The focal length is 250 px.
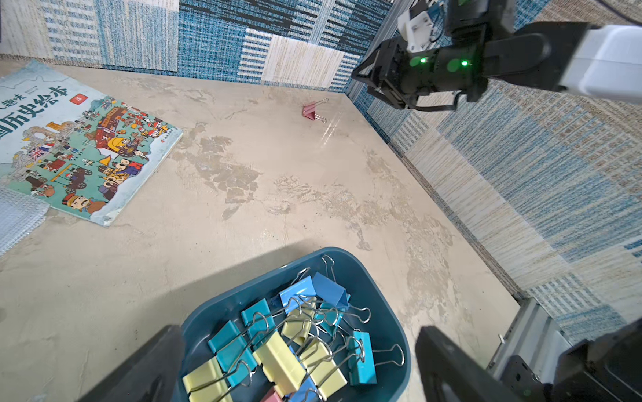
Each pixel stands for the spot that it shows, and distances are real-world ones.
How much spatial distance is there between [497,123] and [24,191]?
82.7 cm

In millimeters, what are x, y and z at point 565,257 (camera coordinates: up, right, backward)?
(-111, 513, -564)

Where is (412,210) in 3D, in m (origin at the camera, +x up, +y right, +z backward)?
(-0.020, 0.211, -0.596)

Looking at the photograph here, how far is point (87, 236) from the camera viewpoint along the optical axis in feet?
0.849

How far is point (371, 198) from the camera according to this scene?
55.0 centimetres

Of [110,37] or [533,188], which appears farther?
[533,188]

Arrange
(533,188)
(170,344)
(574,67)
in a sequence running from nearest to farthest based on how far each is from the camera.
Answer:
(170,344) → (574,67) → (533,188)

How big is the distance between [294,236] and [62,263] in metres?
0.273

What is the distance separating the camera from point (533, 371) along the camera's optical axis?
47.0cm

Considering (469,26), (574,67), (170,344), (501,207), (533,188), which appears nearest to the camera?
(170,344)

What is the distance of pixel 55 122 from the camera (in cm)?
30.2

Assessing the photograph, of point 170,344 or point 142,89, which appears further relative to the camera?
point 142,89

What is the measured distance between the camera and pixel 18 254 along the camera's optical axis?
0.730 feet

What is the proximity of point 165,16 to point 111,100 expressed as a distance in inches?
7.33

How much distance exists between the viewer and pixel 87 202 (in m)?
0.274

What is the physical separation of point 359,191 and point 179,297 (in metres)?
0.387

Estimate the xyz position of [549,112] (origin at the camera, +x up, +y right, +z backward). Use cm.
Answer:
(16.9, 46.3, -53.5)

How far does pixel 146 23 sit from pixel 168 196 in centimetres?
31.9

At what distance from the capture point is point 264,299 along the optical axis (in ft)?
0.928

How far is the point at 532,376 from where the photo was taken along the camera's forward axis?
0.447m

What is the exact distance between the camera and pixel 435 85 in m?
0.354

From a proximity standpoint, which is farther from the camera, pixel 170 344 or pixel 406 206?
pixel 406 206

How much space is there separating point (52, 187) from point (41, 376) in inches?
7.37
